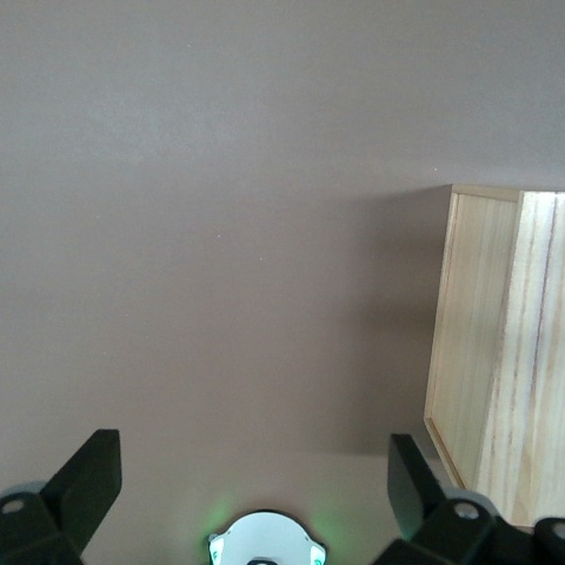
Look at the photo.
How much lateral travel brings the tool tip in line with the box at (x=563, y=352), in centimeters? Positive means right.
27.2
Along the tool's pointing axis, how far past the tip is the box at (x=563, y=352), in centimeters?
25.9
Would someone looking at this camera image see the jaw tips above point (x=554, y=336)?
no
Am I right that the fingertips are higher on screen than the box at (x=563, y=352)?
no
